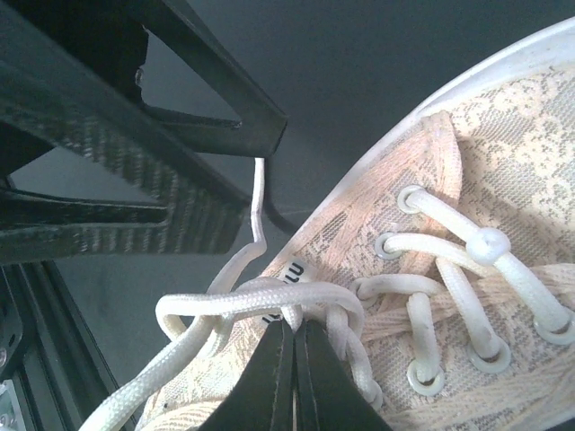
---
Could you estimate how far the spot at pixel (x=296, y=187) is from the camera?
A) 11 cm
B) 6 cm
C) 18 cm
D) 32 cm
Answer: C
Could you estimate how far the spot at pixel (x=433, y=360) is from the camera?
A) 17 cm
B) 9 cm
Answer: B
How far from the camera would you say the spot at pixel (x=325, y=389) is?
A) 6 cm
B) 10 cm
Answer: A
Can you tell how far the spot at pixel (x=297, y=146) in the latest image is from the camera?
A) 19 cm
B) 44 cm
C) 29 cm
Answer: A
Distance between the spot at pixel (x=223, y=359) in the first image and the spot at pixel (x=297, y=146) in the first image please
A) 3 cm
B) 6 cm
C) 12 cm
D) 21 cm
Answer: C
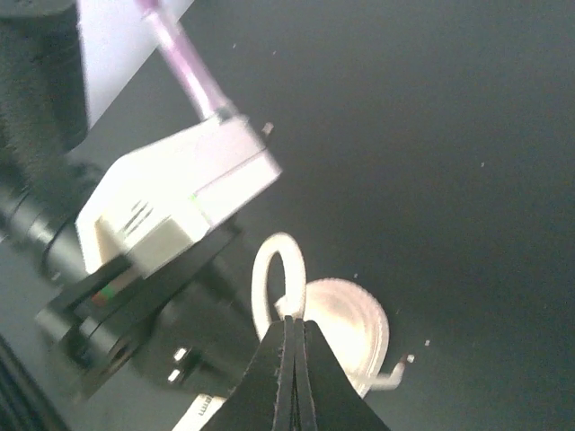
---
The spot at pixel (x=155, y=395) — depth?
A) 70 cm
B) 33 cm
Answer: B
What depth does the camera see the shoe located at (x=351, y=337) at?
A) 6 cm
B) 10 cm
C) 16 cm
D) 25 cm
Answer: D
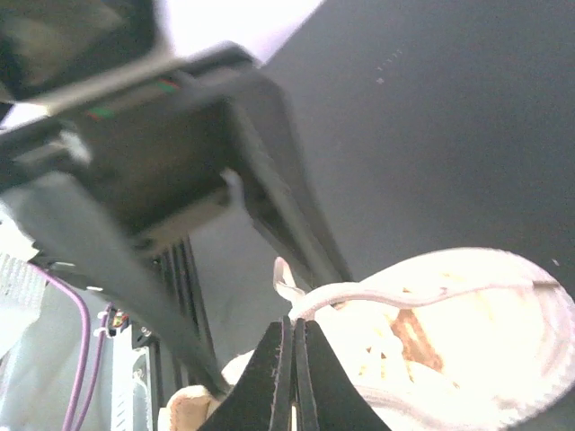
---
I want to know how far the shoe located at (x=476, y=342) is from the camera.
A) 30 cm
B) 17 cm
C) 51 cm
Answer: B
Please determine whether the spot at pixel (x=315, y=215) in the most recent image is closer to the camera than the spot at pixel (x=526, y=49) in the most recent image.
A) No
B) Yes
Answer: B
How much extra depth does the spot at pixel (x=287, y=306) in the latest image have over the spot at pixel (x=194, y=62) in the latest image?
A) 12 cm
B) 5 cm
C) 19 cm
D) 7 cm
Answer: C
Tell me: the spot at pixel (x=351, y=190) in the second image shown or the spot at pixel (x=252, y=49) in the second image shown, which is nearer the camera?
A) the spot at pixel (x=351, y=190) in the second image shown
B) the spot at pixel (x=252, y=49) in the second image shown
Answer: A
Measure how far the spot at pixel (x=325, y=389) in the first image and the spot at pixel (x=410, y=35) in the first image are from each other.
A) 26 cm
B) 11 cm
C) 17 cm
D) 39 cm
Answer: C
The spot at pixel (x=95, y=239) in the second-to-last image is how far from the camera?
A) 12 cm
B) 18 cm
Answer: A
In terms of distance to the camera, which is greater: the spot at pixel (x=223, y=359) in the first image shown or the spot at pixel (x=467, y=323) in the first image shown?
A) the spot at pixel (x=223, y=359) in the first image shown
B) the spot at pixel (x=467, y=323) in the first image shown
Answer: A
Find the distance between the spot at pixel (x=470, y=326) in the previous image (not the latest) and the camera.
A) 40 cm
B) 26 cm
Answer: B
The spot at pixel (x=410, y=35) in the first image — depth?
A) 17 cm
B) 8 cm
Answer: A
